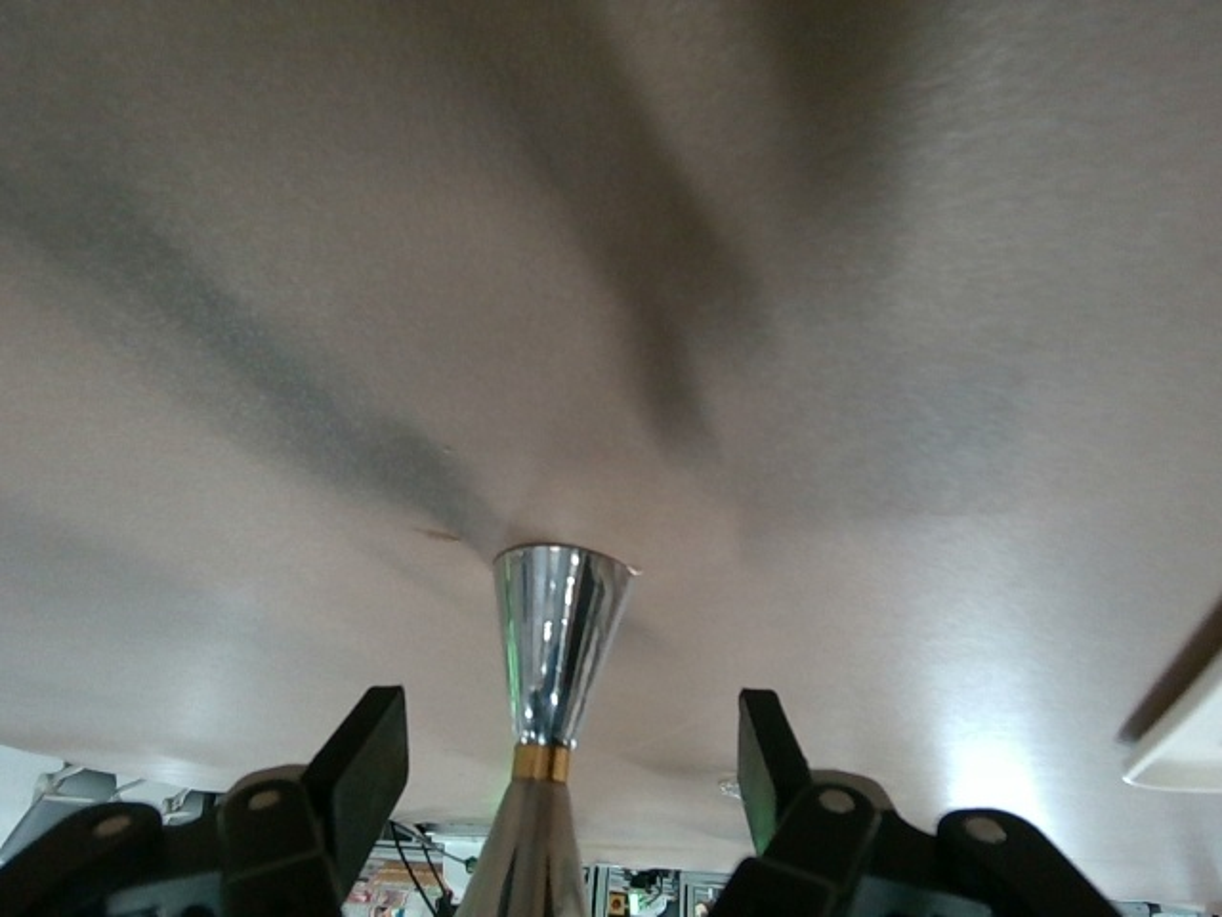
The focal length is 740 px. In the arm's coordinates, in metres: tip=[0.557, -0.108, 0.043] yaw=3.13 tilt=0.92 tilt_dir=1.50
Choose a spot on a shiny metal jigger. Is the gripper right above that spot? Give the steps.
Shiny metal jigger: pixel (556, 621)
Spot straight below the gripper: (589, 531)
Offset right in the image ~ -0.008 m
Offset up in the image ~ -0.019 m
Image right, in the arm's axes = (cos(yaw), sin(yaw)) = (cos(3.13), sin(3.13)) = (-1.000, 0.012)
Image up, in the arm's axes = (-sin(yaw), cos(yaw)) = (-0.012, -1.000)
Move = offset right * image right + offset up * image up = -0.008 * (-1.000, 0.012) + (-0.019) * (-0.012, -1.000) = (0.008, 0.019) m
Target = tip + move = (0.557, -0.108) + (0.008, 0.019) = (0.565, -0.089) m
Distance to move = sqrt(0.008**2 + 0.019**2) = 0.021 m
Lined up (within 0.02 m)? 0.021 >= 0.02, so no
